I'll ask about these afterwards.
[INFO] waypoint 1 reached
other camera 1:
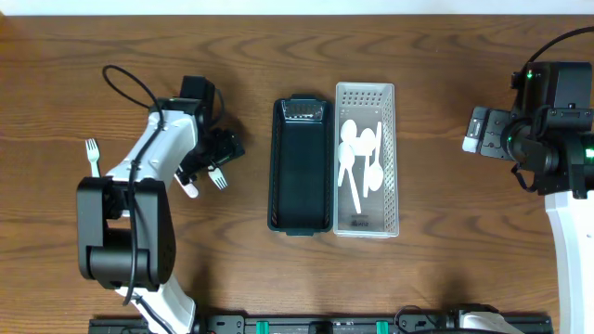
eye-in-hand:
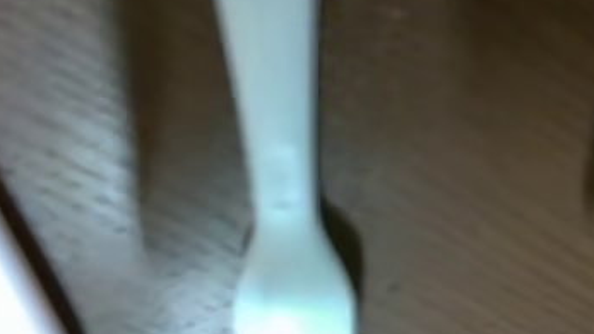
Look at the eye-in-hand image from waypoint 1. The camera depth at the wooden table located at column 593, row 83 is 106 mm.
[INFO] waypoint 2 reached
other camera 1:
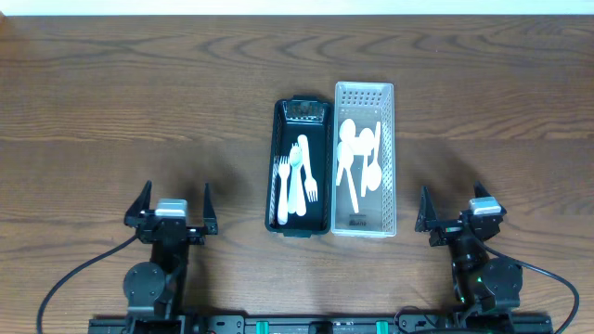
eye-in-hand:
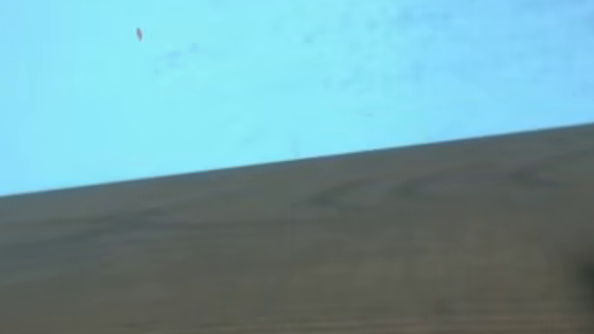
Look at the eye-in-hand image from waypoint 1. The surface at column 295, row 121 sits 108 mm from the camera.
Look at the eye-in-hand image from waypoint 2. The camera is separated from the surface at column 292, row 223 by 524 mm.
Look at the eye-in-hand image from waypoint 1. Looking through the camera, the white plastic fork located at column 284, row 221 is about 115 mm away.
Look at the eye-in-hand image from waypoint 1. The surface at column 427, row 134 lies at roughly 111 mm from the camera.
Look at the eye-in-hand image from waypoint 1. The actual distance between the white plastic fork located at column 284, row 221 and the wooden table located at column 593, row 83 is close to 67 mm.
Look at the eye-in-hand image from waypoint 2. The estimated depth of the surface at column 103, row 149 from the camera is 642 mm.
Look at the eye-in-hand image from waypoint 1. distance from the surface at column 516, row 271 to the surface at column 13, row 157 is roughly 110 mm
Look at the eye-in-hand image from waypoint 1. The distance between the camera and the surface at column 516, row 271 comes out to 123 mm.
